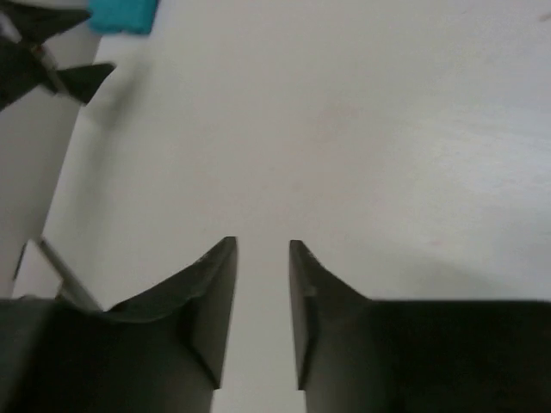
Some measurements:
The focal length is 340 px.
Operator: which of the surface at (490, 23) and the teal shirt @ (125, 15) does the camera see from farther away
Tell me briefly.
Robot: Looks like the teal shirt @ (125, 15).
Operator: Check if the surface at (67, 260) is closer to camera than the surface at (397, 298). Yes or no?
Robot: no
Operator: What's farther from the viewpoint: the surface at (390, 275) or the surface at (209, 130)? Tell me briefly.
Robot: The surface at (209, 130), I'd say.
Operator: Find the distance between the surface at (490, 23) and the teal shirt @ (125, 15). Tell me briefly.
Robot: I get 54.2 cm.
Operator: Find the distance between the surface at (247, 45) and the surface at (263, 230). Tell me briefly.
Robot: ~23.9 cm
Operator: Please determine how far apart the surface at (397, 298) and the surface at (209, 130) are. Tell me briefly.
Robot: Around 30.8 cm, point to point.
Operator: Estimate the distance between the camera and the surface at (263, 230). Tell me briefly.
Robot: It's about 36.9 cm away.
Operator: Distance between the surface at (390, 275) and the surface at (67, 260) please
Tell me briefly.
Robot: roughly 59.8 cm
